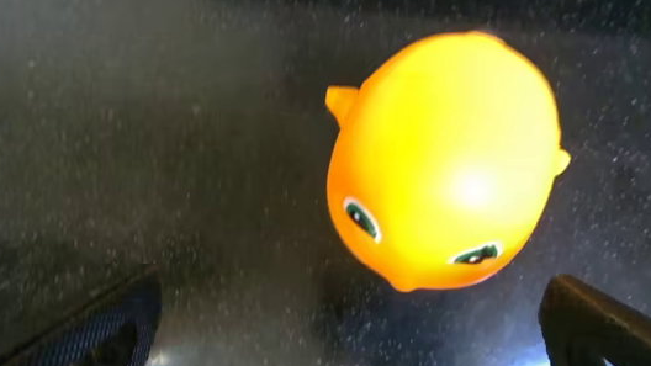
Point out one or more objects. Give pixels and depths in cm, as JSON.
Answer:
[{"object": "round orange toy", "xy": [444, 176], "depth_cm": 8.9}]

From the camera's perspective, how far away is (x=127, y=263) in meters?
0.245

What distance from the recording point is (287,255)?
0.753 feet

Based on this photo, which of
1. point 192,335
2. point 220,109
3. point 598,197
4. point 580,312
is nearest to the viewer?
point 580,312

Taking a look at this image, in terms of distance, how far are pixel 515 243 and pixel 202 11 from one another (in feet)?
0.822

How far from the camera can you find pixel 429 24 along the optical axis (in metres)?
0.238

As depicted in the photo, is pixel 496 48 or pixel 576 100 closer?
pixel 496 48

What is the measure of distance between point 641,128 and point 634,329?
0.615 ft

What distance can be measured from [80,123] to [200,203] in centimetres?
10.6

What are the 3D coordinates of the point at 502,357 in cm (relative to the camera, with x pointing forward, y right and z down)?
(20.2, 8.9, 8.8)

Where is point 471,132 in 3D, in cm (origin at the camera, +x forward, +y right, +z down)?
(8.9, 3.3, -1.1)

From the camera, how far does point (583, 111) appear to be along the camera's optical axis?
0.704ft

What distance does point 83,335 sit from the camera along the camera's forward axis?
2.84 inches

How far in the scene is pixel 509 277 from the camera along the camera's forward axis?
0.681 ft

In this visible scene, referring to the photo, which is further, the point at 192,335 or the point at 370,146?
the point at 192,335

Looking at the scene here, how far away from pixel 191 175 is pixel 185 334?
0.305 feet

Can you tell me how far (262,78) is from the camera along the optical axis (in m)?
0.252

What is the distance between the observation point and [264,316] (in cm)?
22.6
